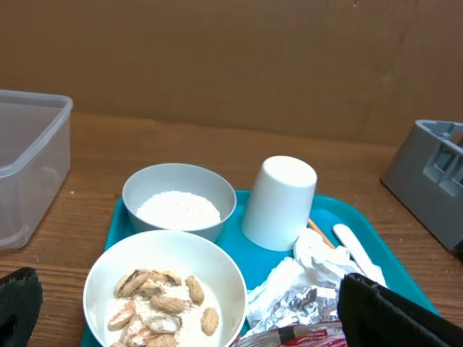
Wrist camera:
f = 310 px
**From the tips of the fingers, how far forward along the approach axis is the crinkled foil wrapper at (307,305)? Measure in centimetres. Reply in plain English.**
For the fingertips to be even with the crinkled foil wrapper at (307,305), the arm must advance 10.8 cm.

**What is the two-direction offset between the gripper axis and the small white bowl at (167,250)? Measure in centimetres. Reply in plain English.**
In the tool frame, pointing the fingers straight at the small white bowl at (167,250) calls for a shift of 2.1 cm to the left and 11.3 cm down.

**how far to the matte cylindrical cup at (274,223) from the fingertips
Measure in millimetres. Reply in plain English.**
From the end effector fingertips to the matte cylindrical cup at (274,223) it is 246 mm.

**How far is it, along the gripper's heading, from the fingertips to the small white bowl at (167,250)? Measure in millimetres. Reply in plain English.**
The forward distance from the fingertips along the gripper's axis to the small white bowl at (167,250) is 153 mm.

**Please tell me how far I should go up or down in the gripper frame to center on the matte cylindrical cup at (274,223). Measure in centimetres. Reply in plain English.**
The up/down offset of the matte cylindrical cup at (274,223) from the tool axis, in the gripper's frame, is 11.6 cm down.

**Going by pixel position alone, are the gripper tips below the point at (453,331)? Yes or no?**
No.

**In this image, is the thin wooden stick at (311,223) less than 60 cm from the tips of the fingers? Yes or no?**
Yes.

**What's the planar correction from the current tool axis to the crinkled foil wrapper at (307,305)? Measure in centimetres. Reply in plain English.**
To center the crinkled foil wrapper at (307,305) on the tool axis, the gripper moves 9.4 cm to the right and 13.2 cm down.

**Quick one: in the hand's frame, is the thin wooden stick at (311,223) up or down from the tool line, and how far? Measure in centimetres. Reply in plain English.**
The gripper's vertical error to the thin wooden stick at (311,223), expressed in its own frame, is 13.7 cm down.

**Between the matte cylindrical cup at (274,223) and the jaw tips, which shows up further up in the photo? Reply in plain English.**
In the photo, the matte cylindrical cup at (274,223) appears further up.

